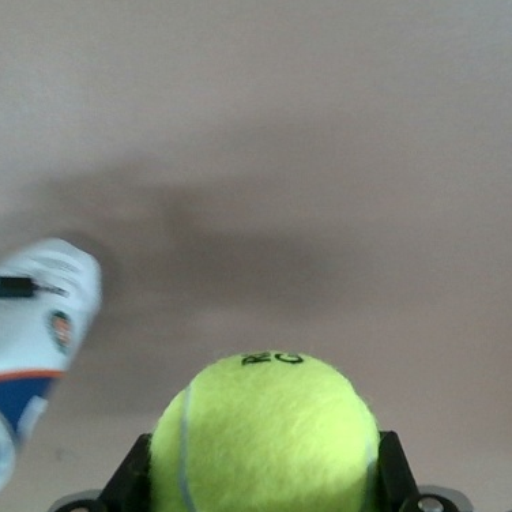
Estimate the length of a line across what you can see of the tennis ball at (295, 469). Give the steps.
Actual size ≈ 5.9 cm
Edge pixels: (150, 469), (377, 469)
Apparent size = 377 - 150 = 227 px
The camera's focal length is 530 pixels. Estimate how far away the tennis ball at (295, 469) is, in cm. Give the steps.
Distance = focal length * actual size / apparent size = 530 * 5.9 / 227 = 13.8 cm
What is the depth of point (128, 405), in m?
0.55
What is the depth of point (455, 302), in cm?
45.5
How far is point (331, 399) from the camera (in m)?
0.14
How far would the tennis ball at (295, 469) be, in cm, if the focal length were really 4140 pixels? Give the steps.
Distance = focal length * actual size / apparent size = 4140 * 5.9 / 227 = 107.6 cm
